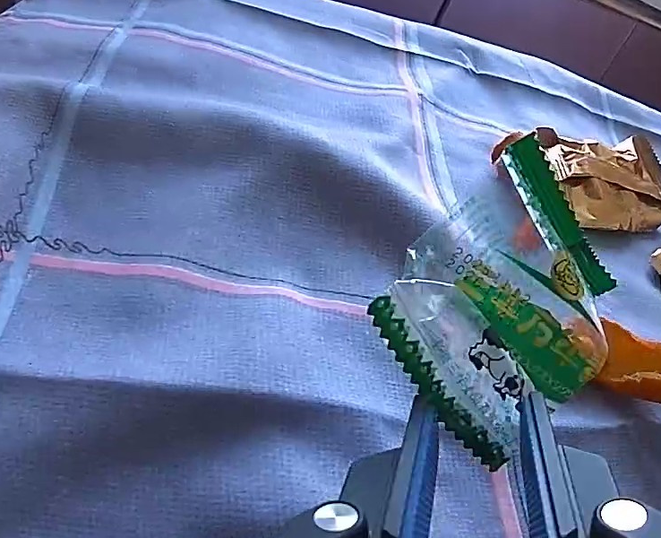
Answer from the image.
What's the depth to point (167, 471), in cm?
13 cm

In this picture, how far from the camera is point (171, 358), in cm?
15 cm

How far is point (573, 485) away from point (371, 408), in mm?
86 mm

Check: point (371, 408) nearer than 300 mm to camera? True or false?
True

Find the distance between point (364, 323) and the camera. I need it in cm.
19 cm

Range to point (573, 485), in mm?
80 mm

